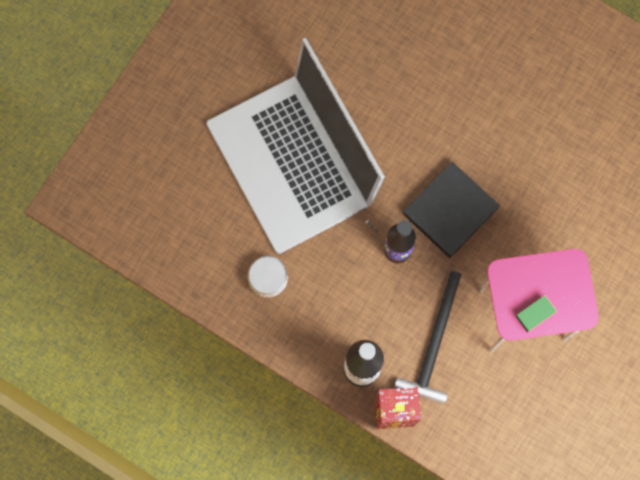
point-to-point distance the block seen at [536, 314]–the hammer seen at [434, 345] ... 33 centimetres
camera-to-bottle seen at [399, 242] distance ... 281 centimetres
more distant: the spot at pixel [256, 466] or the hammer seen at [434, 345] ... The spot at pixel [256, 466]
depth to the block seen at [536, 314] ... 265 centimetres
the spot at pixel [298, 241] observed depth ... 297 centimetres
